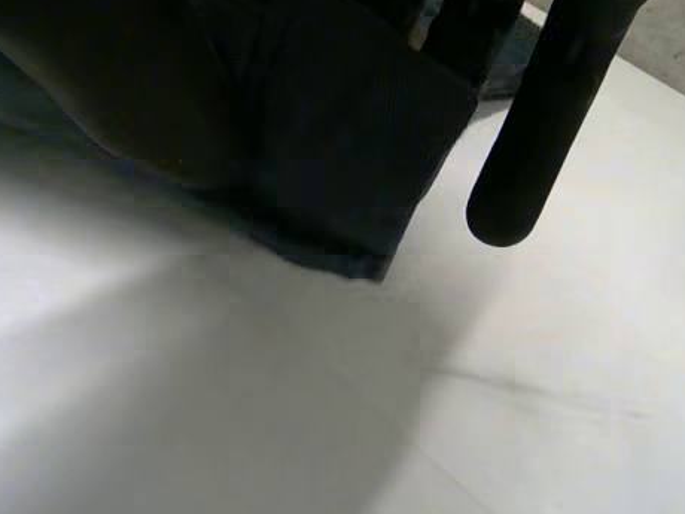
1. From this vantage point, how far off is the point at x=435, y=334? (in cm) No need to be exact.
~26 cm.
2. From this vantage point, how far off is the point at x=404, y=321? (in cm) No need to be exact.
~26 cm.
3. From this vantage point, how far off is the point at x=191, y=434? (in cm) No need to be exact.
~21 cm.
